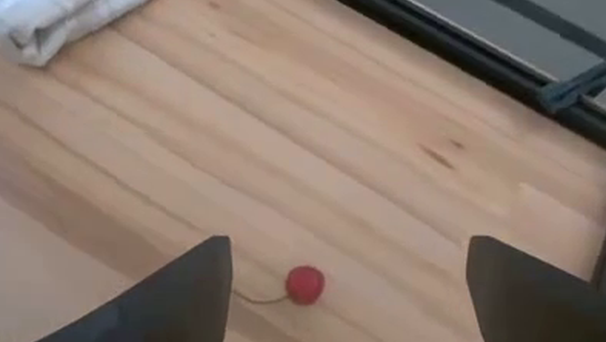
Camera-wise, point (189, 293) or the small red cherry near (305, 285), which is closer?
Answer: Point (189, 293), by the look of it.
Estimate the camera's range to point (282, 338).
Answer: Estimated at 31 cm.
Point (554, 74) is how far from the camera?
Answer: Maybe 40 cm.
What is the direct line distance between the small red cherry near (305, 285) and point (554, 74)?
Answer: It comes to 27 cm.
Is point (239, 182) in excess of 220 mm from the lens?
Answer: yes
